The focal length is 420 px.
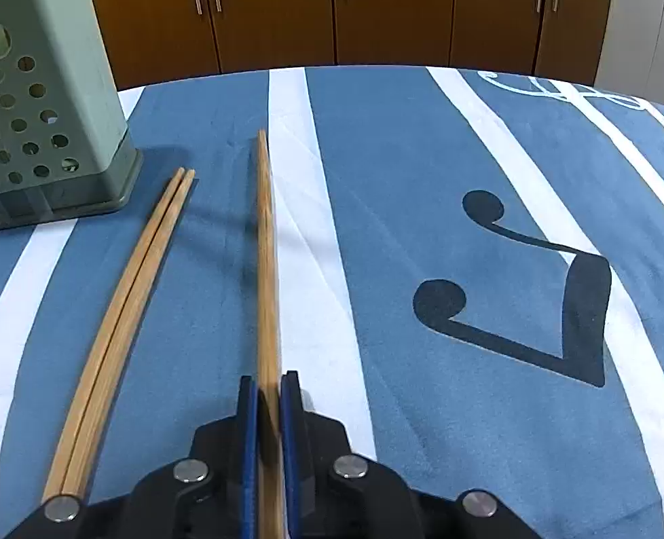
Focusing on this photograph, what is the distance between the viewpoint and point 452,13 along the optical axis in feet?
3.874

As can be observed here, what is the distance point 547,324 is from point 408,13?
1343 millimetres

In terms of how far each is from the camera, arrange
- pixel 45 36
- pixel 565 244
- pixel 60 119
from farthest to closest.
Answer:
1. pixel 565 244
2. pixel 60 119
3. pixel 45 36

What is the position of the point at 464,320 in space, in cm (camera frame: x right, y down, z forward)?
(5.0, 1.8, 15.0)

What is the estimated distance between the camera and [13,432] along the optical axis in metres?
0.110

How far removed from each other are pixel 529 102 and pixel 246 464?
12.97 inches

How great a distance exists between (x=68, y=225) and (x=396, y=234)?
0.163m

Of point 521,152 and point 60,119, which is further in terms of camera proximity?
point 521,152

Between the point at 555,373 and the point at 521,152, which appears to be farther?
the point at 521,152

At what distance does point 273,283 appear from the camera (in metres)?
0.156

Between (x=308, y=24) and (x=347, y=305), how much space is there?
4.162 ft

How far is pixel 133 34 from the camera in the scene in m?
1.034

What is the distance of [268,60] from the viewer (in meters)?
1.213

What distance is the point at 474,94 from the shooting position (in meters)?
0.292

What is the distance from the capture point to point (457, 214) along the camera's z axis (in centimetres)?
19.1

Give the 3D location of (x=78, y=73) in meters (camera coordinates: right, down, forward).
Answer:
(-0.106, -0.088, 0.142)

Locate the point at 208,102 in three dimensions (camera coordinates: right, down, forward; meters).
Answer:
(-0.084, -0.120, 0.270)

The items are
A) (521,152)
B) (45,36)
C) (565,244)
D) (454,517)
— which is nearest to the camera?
(454,517)

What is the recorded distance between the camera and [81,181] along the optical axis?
17.7cm

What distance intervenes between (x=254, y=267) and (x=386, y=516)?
119 millimetres

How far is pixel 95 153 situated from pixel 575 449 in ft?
0.761

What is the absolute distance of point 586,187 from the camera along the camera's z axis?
8.53 inches

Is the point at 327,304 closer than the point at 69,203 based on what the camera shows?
Yes
